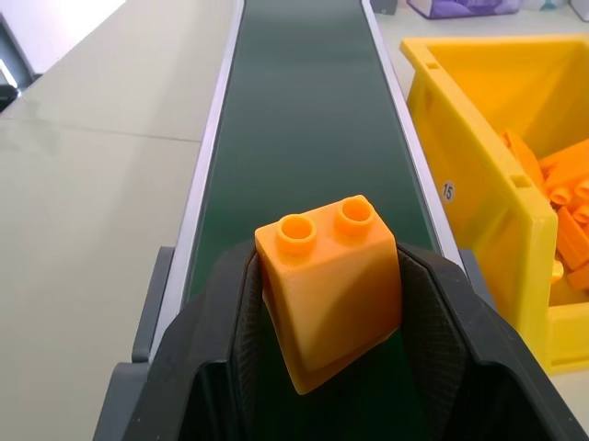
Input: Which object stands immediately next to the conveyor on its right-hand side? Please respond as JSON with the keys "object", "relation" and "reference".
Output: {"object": "yellow bin", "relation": "next to", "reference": "conveyor"}
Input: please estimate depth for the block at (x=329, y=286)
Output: 84 mm.
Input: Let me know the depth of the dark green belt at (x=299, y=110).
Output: 168 mm.
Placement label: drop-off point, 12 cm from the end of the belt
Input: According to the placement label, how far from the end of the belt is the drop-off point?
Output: 12 cm
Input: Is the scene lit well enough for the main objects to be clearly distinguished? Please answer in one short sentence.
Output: Yes, the scene is brightly lit and the main objects are clearly distinguishable.
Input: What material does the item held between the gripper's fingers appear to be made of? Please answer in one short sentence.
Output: It appears to be made of smooth moulded plastic.
